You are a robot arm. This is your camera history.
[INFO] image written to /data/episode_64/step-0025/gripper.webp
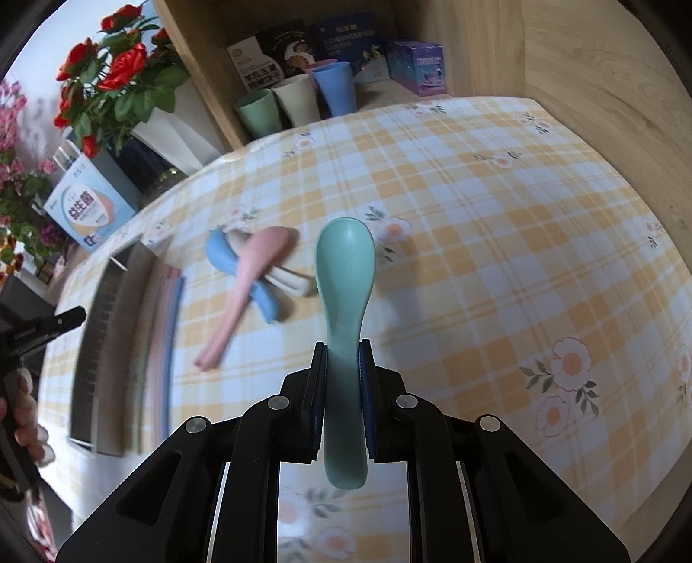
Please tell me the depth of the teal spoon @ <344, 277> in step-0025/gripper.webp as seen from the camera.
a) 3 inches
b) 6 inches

b

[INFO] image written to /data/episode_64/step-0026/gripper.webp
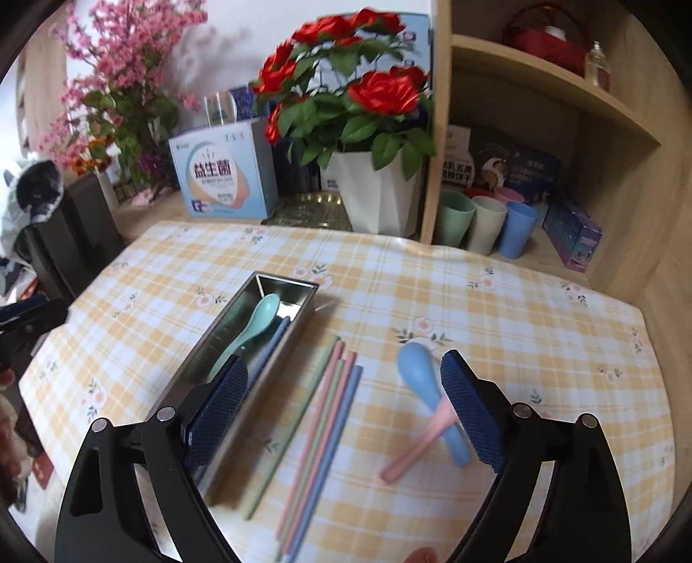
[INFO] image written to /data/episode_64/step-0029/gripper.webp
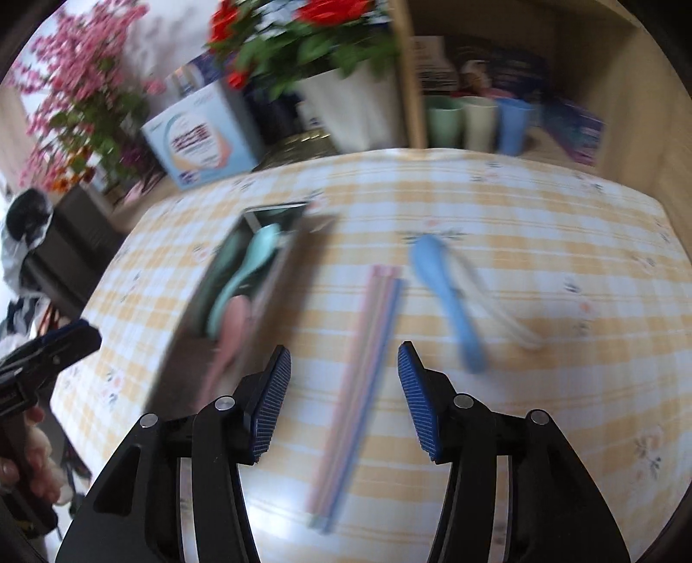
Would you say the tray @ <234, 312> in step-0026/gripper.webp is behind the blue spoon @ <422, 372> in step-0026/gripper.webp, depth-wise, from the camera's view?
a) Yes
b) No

a

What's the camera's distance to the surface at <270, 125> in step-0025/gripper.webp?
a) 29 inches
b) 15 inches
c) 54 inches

b

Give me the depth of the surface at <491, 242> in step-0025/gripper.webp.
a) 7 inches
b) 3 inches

a

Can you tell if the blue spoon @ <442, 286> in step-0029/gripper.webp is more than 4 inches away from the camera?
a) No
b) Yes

b

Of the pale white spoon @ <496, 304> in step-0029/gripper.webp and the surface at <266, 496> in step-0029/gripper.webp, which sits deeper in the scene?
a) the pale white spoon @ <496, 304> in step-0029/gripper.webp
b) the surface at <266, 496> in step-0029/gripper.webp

a

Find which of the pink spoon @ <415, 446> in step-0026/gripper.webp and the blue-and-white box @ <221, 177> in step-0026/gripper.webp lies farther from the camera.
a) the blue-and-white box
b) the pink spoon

a

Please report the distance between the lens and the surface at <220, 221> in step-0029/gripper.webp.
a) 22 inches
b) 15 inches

b

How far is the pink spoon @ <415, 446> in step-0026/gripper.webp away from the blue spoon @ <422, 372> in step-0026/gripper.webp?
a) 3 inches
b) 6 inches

a

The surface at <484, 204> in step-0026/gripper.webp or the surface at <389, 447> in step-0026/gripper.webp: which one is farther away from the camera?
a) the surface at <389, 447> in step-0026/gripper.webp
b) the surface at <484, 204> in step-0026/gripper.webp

b

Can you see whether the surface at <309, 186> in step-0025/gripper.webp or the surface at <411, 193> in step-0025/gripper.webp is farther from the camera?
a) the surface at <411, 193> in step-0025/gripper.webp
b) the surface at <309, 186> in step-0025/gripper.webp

b

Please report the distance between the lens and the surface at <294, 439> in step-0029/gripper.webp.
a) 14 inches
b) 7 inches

b

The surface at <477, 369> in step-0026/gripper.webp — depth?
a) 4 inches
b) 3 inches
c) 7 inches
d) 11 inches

d

